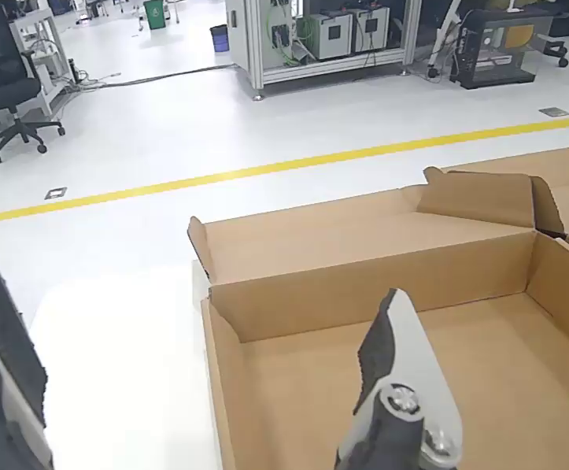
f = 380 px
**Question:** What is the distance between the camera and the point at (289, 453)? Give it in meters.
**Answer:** 0.280 m

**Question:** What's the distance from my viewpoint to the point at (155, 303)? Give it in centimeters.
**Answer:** 42.1 cm

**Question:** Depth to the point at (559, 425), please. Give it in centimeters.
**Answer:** 30.7 cm

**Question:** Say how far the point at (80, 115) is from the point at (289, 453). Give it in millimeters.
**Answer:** 3496 mm

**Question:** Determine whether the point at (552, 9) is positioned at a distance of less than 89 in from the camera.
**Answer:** No

